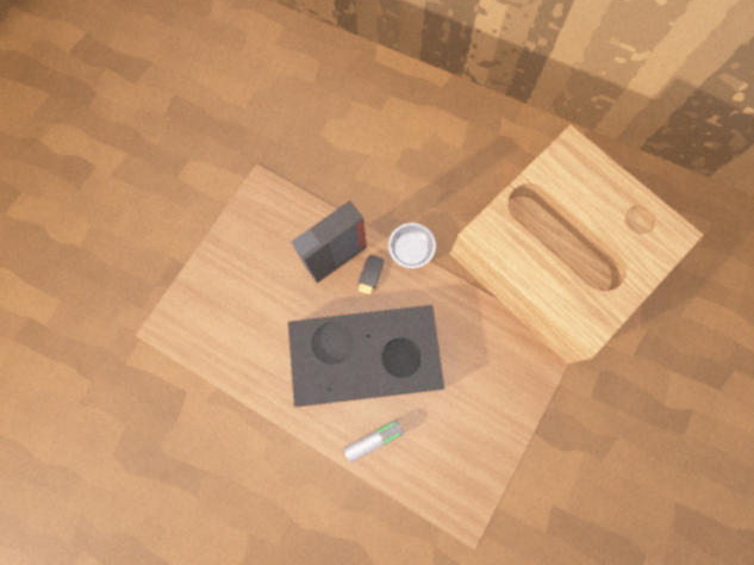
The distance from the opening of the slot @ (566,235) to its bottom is 1.5 inches.
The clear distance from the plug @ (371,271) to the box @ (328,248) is 0.4 inches.
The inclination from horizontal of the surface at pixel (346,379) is 0 degrees.
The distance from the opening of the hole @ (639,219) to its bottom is 0.3 inches.
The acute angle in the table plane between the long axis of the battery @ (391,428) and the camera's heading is 65 degrees.
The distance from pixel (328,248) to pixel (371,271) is 3.6 inches.
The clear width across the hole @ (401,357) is 1.7 inches.
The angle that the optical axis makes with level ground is 77 degrees.
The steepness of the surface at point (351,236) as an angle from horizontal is 90 degrees.
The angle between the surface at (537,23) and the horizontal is 90 degrees.
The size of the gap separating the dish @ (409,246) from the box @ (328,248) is 1.0 inches.
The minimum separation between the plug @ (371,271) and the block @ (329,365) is 1.0 inches.
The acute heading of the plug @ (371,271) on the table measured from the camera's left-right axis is 71 degrees.
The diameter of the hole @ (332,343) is 1.8 inches.
